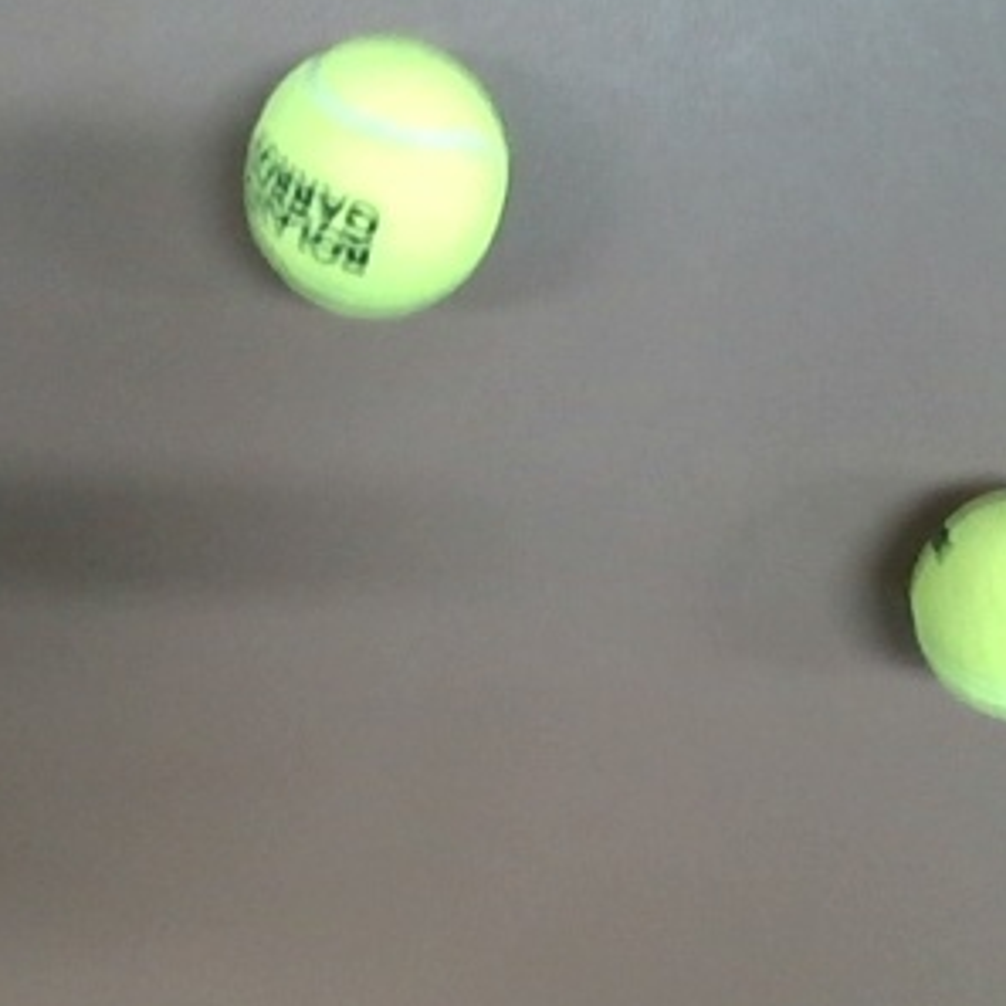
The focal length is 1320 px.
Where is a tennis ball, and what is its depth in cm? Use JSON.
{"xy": [377, 160], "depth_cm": 31.3}
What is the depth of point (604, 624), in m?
0.428
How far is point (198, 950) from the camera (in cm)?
47.2
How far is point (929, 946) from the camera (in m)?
0.480
